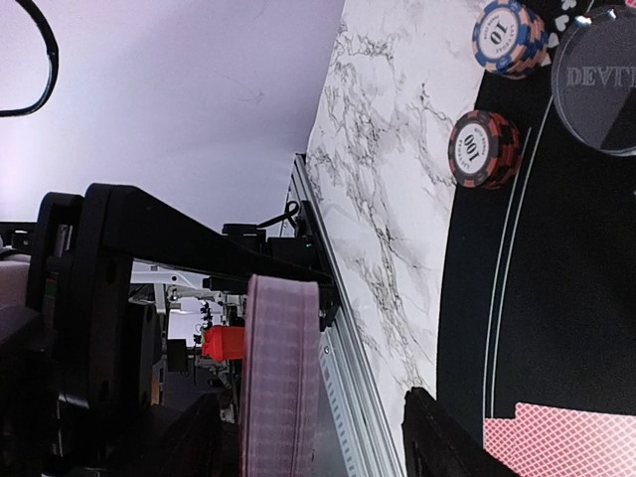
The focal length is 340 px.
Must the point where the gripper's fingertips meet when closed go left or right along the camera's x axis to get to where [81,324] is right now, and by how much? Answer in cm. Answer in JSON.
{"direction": "left", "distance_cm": 6.6}

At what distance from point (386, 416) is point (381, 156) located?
0.750ft

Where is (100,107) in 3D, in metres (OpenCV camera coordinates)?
(-0.343, -0.210, 0.464)

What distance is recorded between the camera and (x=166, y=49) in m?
0.425

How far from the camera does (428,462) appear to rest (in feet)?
0.236

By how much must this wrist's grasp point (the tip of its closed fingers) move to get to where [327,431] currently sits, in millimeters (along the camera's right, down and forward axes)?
(22, 205, 306)

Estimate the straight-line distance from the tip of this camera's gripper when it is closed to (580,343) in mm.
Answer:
111

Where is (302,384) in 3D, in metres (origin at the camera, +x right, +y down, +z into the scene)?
(-0.002, 0.032, 0.070)

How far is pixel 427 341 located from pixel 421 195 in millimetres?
102

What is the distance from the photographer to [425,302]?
224mm

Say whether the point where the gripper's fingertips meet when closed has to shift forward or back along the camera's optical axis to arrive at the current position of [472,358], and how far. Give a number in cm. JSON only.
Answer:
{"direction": "forward", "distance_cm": 7.7}

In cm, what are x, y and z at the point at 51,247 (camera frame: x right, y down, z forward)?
(-8.1, 0.4, 8.7)

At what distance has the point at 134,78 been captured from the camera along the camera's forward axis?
0.444m

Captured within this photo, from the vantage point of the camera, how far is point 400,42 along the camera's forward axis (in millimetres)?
253

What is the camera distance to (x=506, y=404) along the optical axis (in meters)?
0.140

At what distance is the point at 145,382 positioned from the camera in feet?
0.313

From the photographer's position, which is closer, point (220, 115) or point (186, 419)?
point (186, 419)

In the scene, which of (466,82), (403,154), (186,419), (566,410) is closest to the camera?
(186,419)

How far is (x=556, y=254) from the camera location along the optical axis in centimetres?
12.3

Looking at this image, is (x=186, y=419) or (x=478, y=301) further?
(x=478, y=301)

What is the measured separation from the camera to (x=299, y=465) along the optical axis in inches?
2.62

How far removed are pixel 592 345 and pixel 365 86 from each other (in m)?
0.303

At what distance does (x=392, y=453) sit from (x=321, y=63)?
515 millimetres

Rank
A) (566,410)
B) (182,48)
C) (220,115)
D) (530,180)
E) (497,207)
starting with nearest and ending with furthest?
(566,410)
(530,180)
(497,207)
(182,48)
(220,115)

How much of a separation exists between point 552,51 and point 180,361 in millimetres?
3560

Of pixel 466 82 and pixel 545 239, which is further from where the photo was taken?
pixel 466 82

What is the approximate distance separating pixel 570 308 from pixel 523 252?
3.8 centimetres
